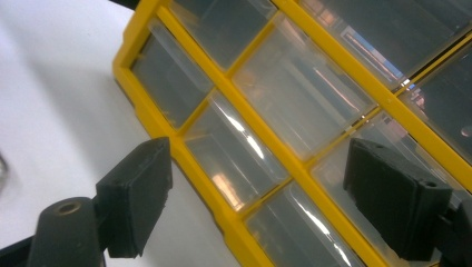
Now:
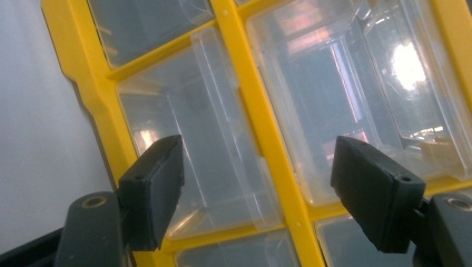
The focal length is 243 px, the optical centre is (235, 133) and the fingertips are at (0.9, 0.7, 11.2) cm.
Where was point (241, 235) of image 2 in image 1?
[270, 193]
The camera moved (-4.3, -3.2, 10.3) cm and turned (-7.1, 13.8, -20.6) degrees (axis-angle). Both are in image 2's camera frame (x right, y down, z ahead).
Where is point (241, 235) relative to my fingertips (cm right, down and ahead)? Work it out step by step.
Same point in image 1: (270, 193)
Lens distortion: small
With the camera's turn undone = (270, 193) rotated by (7.1, -13.8, 20.6) degrees = (195, 160)
Parallax in y = 160 - 235 = -75 px
Pixels from centre = 160 - 133 = 27 px
Depth = (focal length * move down - pixels from centre * move ahead) / parallax = (243 * (-3.2) - 27 * 10.3) / (-75) = (-777.6 - 278.1) / (-75) = -1055.7 / (-75) = 14.1 cm
Right of the camera = (x - centre x) * depth / focal length = (241 - 235) * 14.1 / 243 = 0.3 cm
Down from the camera = (y - centre y) * depth / focal length = (235 - 133) * 14.1 / 243 = 5.9 cm
From the fingertips = (right, down, depth) - fingertips = (0.3, 5.9, 14.1) - (0.9, 0.7, 11.2) = (-0.6, 5.2, 2.9) cm
Between the fingers? no
